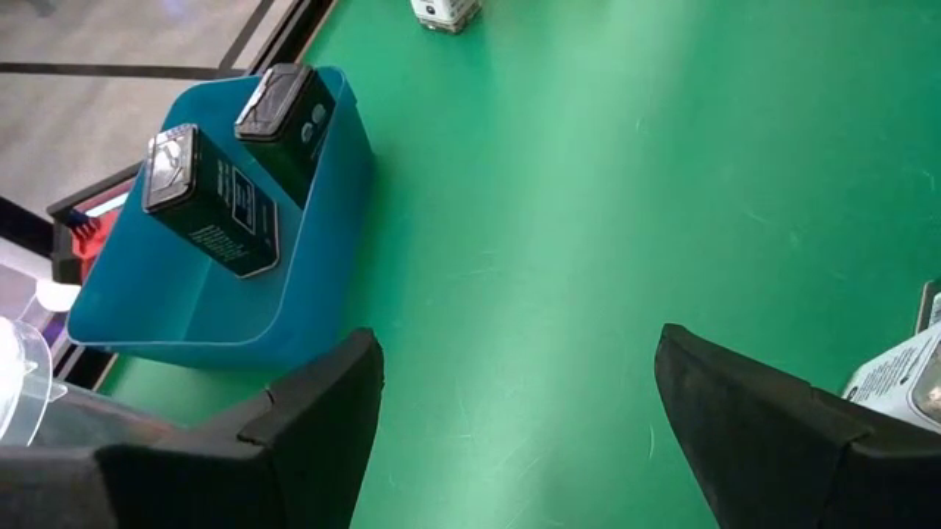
Question: Would tapping the dark lid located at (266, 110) from the right move it closer to the middle of the image?
1: no
2: yes
Answer: 1

Question: As a diptych made by cutting this image in two, which panel omits the dark tin located at (203, 199), left or right?
1: left
2: right
Answer: 2

